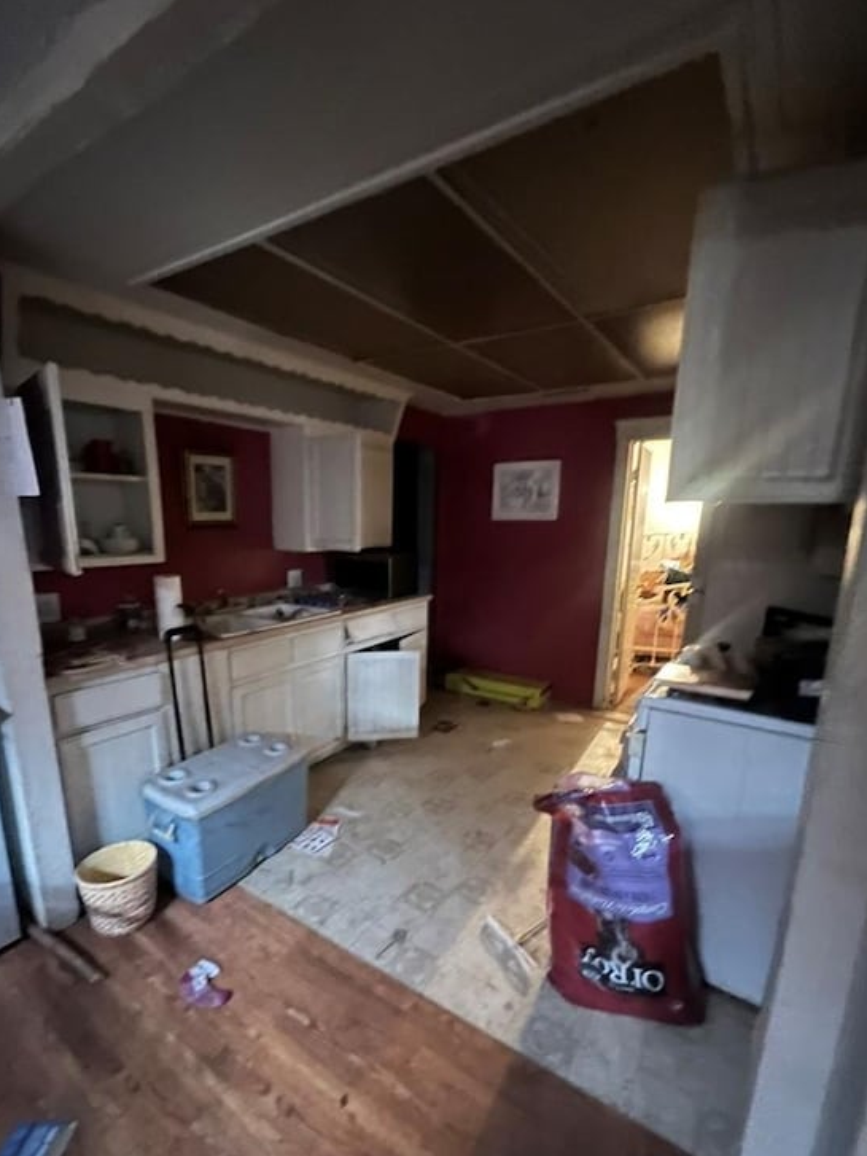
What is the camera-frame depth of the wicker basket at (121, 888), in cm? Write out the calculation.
Opposite edges: (116, 842), (116, 937)
Real size across the view ≈ 31.8 cm
Size in the image = 937 - 842 = 95 px
Focal length ≈ 560 px
Distance from the camera = focal length · real size / size in the image = 560 · 31.8 / 95 = 187.5 cm
